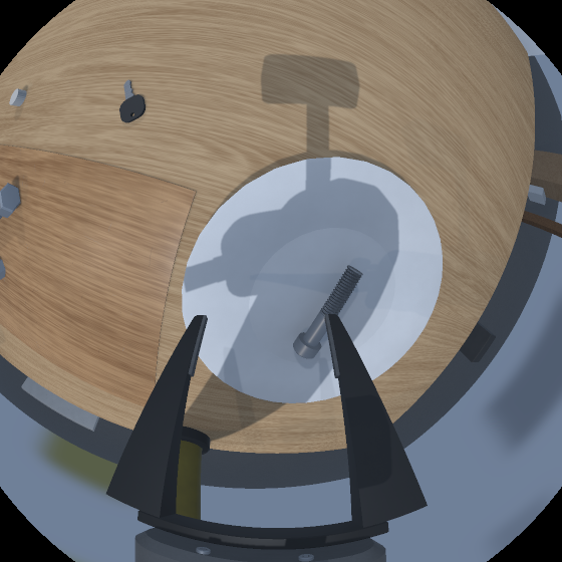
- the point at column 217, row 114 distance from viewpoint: 122 mm
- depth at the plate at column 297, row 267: 178 mm
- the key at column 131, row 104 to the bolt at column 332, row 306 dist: 239 mm
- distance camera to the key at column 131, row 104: 100 mm
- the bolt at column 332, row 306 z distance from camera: 179 mm
